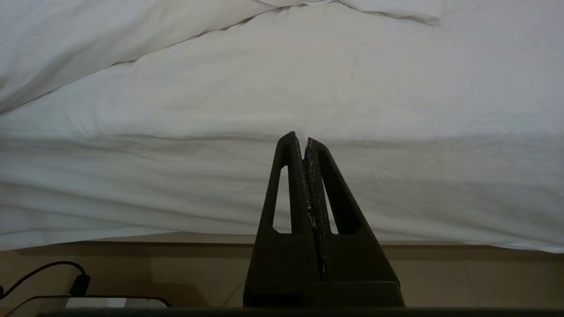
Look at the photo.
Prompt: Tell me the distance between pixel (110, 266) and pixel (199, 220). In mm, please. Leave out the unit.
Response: 501

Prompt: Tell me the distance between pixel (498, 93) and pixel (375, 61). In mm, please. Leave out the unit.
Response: 145

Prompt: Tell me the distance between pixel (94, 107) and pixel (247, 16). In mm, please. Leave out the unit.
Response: 239

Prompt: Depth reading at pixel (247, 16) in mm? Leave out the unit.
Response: 417

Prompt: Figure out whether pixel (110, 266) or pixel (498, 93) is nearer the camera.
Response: pixel (498, 93)

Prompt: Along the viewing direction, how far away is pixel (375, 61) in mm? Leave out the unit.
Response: 361

